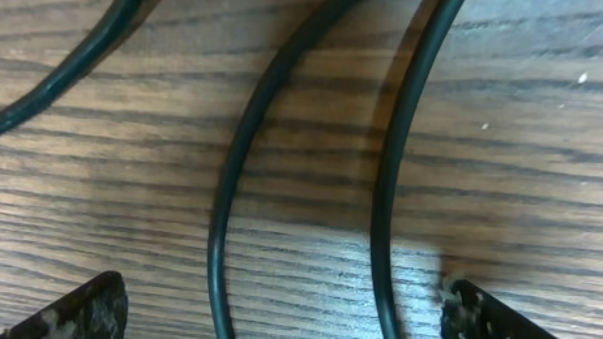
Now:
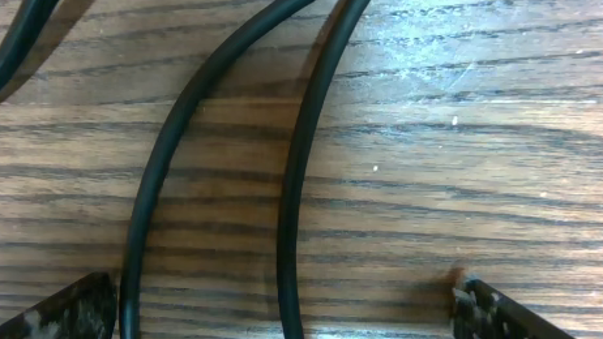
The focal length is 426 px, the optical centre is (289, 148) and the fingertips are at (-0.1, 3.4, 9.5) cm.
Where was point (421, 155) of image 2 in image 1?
[538, 115]
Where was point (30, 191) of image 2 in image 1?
[141, 135]
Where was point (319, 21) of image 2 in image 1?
out of view
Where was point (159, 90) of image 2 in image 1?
[263, 40]
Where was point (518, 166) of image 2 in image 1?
out of view
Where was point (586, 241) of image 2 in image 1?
out of view
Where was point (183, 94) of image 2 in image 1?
[287, 45]
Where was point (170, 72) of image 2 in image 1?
[274, 21]
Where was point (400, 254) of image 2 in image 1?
[501, 215]
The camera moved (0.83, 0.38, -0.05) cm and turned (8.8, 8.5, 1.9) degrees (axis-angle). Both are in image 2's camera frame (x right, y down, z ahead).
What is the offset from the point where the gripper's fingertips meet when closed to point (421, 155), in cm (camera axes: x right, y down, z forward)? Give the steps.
In image 1: (538, 115)
Lens distortion: small
Corrected for the turn = (538, 115) rotated by (-8.8, -8.5, -1.9) degrees = (459, 174)
Parallax in x = 459 − 421 = 38 px
Pixels from centre = 459 − 289 = 170 px
Depth = (focal length × move right − pixels from centre × move ahead) / parallax = (426 × 0.83 − 170 × (-0.05)) / 38 = (353.58 − (-8.5)) / 38 = 362.08 / 38 = 9.5 cm
Right of the camera = (x − centre x) × depth / focal length = (421 − 289) × 9.5 / 426 = 2.9 cm
Down from the camera = (y − centre y) × depth / focal length = (155 − 148) × 9.5 / 426 = 0.2 cm
From the fingertips = (right, down, depth) − fingertips = (2.9, 0.2, 9.5) − (-0.1, 3.4, 9.5) = (3.0, -3.2, 0.0) cm
Between the fingers? no
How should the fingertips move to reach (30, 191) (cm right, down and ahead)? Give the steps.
In image 1: (141, 135)
Lens distortion: small
Corrected for the turn = (141, 135) rotated by (-8.8, -8.5, -1.9) degrees = (65, 209)
Parallax in x = 65 − 30 = 35 px
Pixels from centre = 65 − 289 = -224 px
Depth = (focal length × move right − pixels from centre × move ahead) / parallax = (426 × 0.83 − (-224) × (-0.05)) / 35 = (353.58 − 11.2) / 35 = 342.38 / 35 = 9.8 cm
Right of the camera = (x − centre x) × depth / focal length = (30 − 289) × 9.8 / 426 = -6.0 cm
Down from the camera = (y − centre y) × depth / focal length = (191 − 148) × 9.8 / 426 = 1.0 cm
From the fingertips = (right, down, depth) − fingertips = (-6.0, 1.0, 9.8) − (-0.1, 3.4, 9.5) = (-5.9, -2.4, 0.3) cm
Between the fingers? no
